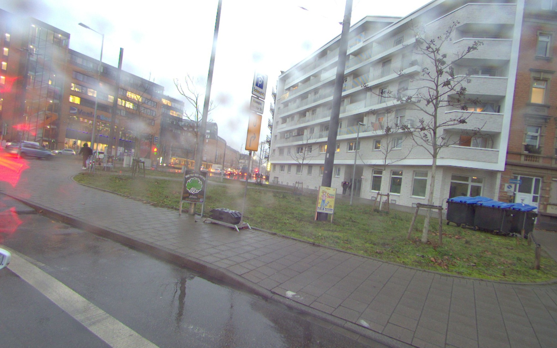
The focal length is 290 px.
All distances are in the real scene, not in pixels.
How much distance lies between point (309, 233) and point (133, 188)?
29.2ft

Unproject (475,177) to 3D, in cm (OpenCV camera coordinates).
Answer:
(1659, -36, 2430)

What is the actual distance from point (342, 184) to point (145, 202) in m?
30.5

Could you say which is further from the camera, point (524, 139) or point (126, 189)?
point (524, 139)

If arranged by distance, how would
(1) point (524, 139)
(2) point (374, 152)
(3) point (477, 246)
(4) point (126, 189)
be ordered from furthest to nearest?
(2) point (374, 152) > (1) point (524, 139) > (4) point (126, 189) > (3) point (477, 246)

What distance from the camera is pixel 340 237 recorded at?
8.00 metres

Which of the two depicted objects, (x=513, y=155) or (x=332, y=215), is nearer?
(x=332, y=215)

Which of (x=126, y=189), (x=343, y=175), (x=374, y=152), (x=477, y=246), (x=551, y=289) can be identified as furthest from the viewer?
(x=343, y=175)

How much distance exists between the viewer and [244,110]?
6951 mm

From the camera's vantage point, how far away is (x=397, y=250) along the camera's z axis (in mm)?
7063

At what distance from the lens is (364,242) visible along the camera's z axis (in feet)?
25.1

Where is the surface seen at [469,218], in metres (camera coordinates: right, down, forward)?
(9.01, 1.69, 13.62)

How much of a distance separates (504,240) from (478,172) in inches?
596

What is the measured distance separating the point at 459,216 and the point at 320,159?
28.1m

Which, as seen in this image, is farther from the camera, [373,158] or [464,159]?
[373,158]

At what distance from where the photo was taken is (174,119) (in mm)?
12651

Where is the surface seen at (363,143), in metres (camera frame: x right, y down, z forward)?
(9.75, -4.21, 33.11)

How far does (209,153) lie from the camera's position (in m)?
6.88

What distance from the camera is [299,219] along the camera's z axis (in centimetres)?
1033

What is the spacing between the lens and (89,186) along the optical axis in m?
11.5

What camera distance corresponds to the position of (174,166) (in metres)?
74.5

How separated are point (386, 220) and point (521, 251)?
453 centimetres

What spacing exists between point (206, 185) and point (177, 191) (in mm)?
6583
